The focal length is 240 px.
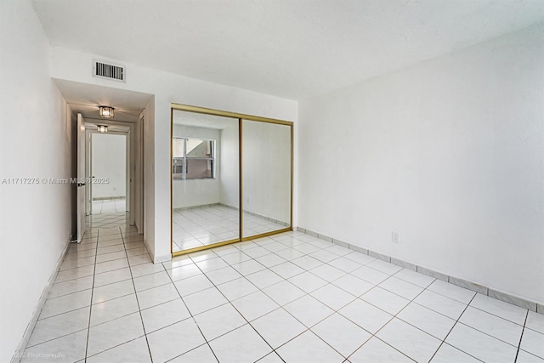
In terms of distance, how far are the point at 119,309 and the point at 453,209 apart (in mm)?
3428

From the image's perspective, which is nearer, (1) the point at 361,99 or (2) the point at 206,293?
(2) the point at 206,293

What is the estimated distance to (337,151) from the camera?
12.6ft

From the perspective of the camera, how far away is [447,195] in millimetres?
2646

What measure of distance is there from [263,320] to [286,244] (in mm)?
1949

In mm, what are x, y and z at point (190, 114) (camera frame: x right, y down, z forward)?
(-1131, -936, 3377)

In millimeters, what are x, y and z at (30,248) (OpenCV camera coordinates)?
(-1877, 521, 1881)

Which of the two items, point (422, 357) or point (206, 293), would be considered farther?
point (206, 293)

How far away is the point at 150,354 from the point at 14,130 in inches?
68.0

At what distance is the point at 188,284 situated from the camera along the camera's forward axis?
102 inches

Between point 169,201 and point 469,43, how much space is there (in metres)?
3.77

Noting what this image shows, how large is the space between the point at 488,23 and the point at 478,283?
242 cm

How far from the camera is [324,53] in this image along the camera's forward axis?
263 cm

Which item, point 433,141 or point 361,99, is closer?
point 433,141

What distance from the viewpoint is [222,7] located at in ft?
6.13

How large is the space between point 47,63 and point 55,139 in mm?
835

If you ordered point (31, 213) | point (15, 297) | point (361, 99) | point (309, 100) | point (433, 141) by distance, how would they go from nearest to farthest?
point (15, 297) < point (31, 213) < point (433, 141) < point (361, 99) < point (309, 100)

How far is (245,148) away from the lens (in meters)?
4.01

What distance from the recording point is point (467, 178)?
249cm

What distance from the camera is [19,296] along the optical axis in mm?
1616

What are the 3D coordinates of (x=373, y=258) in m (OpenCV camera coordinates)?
(1.40, 1.06, 3.35)

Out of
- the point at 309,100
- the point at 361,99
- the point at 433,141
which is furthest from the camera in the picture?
the point at 309,100

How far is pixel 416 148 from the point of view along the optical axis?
288cm
